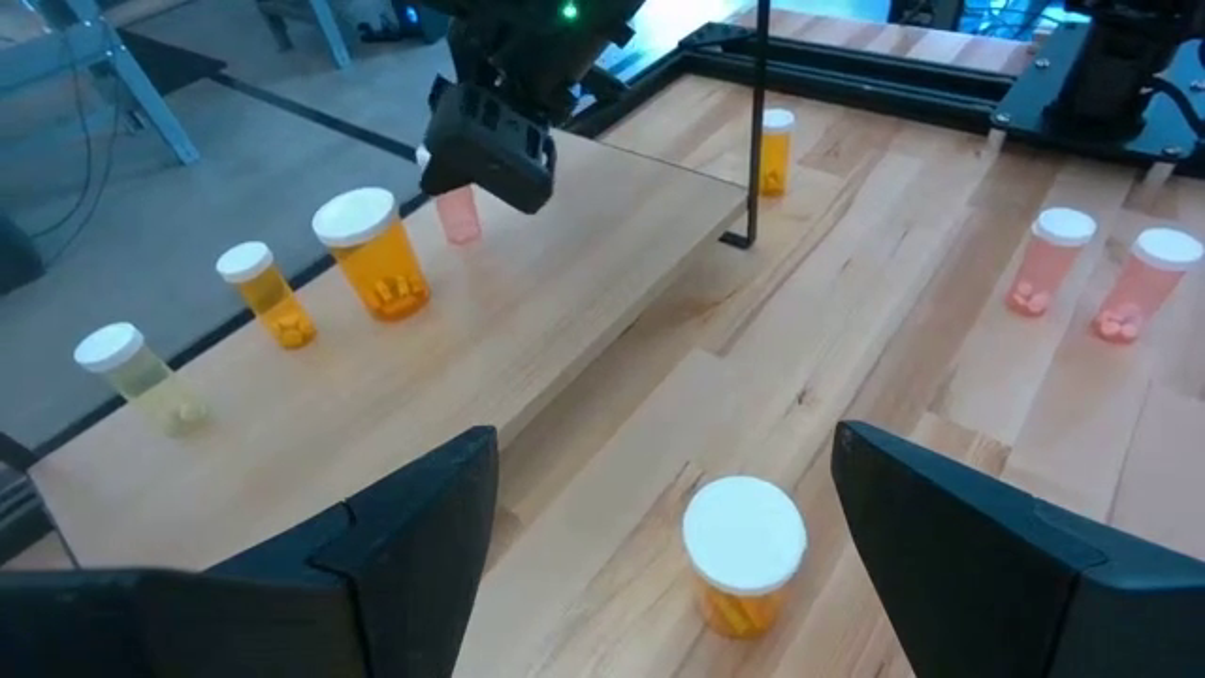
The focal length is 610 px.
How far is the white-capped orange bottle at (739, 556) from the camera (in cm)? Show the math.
True span ≈ 4.3 cm
Edge pixels: (693, 571), (804, 537)
Span in the image = √((804 − 693)² + (571 − 537)²) = 116 px
Depth = focal length × true span / span in the image = 610 × 4.3 / 116 = 22.6 cm
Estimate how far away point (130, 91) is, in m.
2.364
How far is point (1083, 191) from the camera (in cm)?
43.7
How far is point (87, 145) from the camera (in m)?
2.597
